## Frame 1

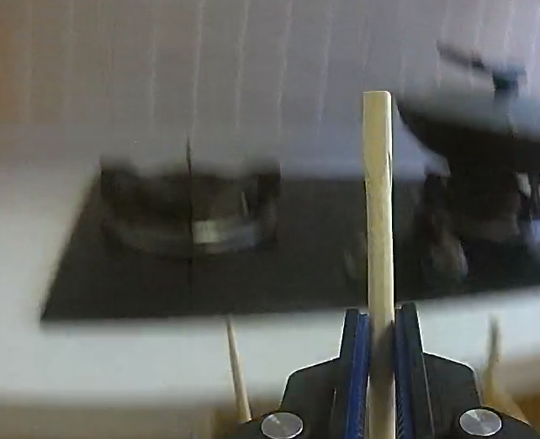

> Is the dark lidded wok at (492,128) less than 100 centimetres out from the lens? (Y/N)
Y.
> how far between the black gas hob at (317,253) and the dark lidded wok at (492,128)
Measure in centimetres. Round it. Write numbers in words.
Twenty-five centimetres.
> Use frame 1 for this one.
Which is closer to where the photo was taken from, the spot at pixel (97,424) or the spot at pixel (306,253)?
The spot at pixel (97,424).
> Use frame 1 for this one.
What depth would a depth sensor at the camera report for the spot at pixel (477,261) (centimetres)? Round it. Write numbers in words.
Fifty-five centimetres.
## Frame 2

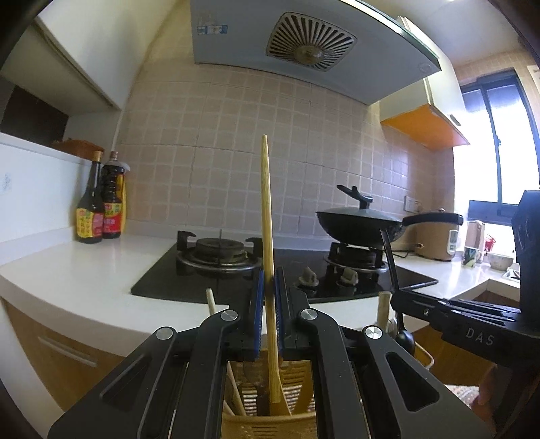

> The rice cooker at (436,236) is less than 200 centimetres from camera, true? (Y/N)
Y.
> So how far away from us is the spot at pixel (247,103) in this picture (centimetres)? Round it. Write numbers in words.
Seventy-four centimetres.
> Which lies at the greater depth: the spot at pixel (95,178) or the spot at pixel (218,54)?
The spot at pixel (218,54).
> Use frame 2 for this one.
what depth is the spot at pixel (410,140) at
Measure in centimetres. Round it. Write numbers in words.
Ninety-seven centimetres.
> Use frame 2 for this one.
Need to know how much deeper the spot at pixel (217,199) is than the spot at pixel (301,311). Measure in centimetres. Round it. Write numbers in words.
Sixty-seven centimetres.
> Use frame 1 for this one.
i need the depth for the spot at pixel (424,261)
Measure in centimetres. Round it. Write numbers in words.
Fifty-five centimetres.
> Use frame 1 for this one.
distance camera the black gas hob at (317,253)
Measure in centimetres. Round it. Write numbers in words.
Fifty-six centimetres.
